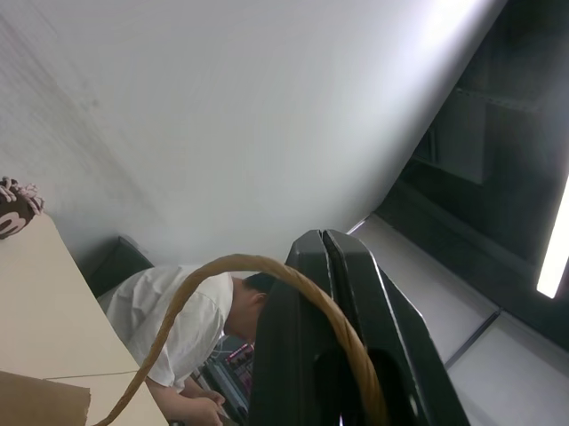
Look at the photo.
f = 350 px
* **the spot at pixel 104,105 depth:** 68.7 cm
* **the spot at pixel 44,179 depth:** 71.1 cm
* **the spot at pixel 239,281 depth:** 101.3 cm
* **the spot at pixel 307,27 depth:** 88.9 cm
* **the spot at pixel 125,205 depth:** 93.0 cm
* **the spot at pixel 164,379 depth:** 85.4 cm
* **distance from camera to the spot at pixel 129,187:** 89.4 cm
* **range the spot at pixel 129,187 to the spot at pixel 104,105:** 25.8 cm
